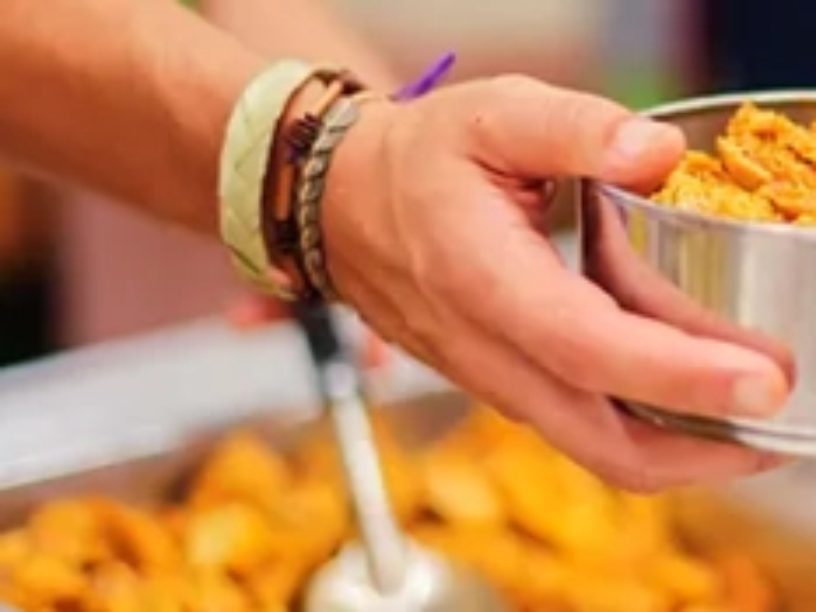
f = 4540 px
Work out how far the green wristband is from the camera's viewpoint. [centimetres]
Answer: Approx. 128 cm
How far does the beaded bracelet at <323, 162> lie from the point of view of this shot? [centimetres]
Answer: Approx. 126 cm
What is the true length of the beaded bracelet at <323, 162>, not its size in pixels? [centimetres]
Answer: Approx. 8 cm
